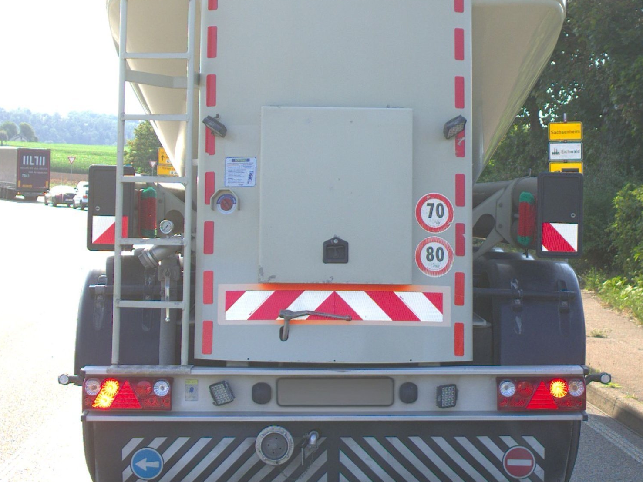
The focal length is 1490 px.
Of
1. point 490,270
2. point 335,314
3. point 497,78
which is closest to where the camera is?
point 335,314

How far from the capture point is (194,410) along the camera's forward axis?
714 cm

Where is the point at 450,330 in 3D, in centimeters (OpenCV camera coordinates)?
(62, 42, 712)

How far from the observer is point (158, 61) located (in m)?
7.88

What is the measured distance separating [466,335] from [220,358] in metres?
1.19

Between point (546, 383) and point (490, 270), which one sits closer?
point (546, 383)

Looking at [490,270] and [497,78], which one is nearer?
[497,78]

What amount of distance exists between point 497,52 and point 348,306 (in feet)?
5.31

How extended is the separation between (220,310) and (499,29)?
6.61 ft

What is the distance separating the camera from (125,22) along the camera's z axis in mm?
7724

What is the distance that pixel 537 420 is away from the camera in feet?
23.1

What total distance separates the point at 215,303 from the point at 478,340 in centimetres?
128

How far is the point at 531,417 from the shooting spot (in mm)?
7086

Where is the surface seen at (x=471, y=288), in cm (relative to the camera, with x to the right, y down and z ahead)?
(72, 23, 717)

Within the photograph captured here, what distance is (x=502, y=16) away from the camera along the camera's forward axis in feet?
24.4

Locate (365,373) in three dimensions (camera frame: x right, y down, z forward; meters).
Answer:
(0.27, 0.81, 9.13)

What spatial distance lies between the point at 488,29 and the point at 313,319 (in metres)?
1.75

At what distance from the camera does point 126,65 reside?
305 inches

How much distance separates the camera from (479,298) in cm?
729

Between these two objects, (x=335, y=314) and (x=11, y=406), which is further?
(x=11, y=406)

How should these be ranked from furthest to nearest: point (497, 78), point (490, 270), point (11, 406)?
point (11, 406) > point (490, 270) > point (497, 78)

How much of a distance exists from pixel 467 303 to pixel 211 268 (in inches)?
49.4

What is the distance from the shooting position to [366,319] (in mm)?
7050
